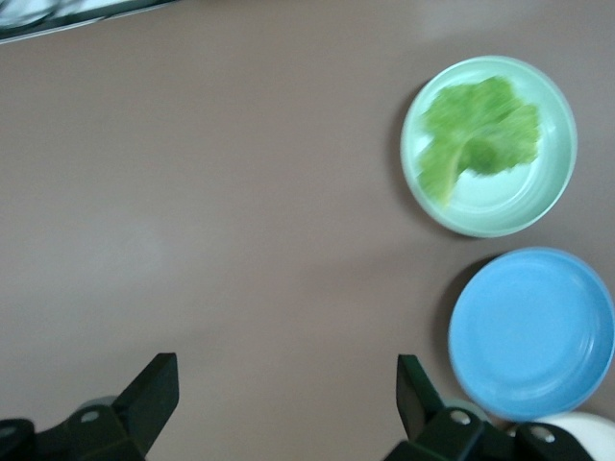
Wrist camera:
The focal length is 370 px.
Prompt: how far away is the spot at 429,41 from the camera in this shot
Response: ~16.9 in

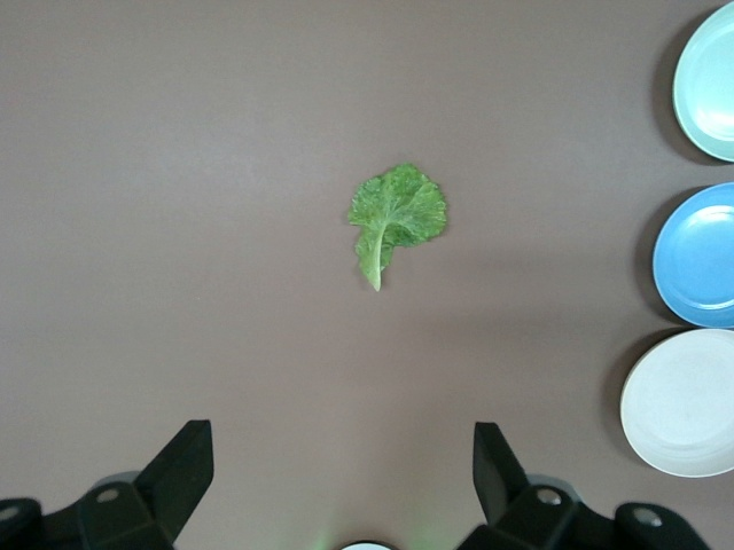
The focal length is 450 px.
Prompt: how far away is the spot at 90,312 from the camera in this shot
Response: ~25.9 in

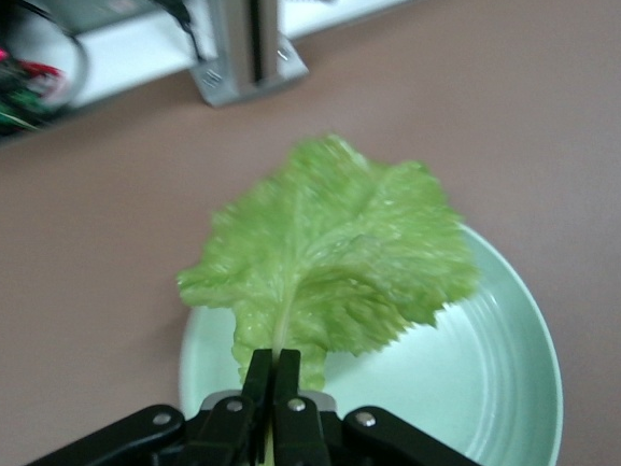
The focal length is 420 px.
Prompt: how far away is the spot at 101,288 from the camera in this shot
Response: ~9.8 in

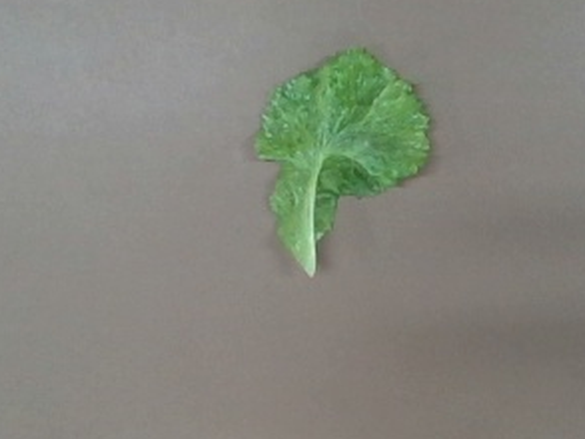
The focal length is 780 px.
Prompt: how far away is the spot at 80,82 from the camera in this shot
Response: ~24.3 in

